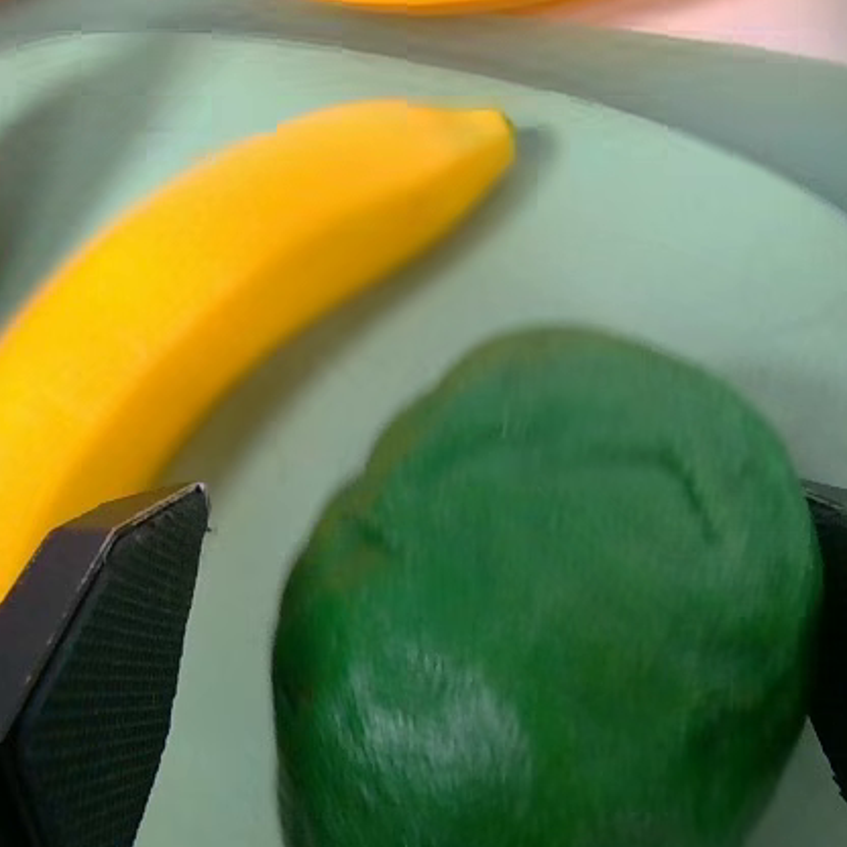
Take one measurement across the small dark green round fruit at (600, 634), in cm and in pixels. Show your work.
Real size: about 5.2 cm
Edge pixels: (275, 634), (813, 634)
Size in pixels = 813 - 275 = 538 px
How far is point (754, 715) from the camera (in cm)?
7.3
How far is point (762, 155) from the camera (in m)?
0.132
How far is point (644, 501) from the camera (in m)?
0.075
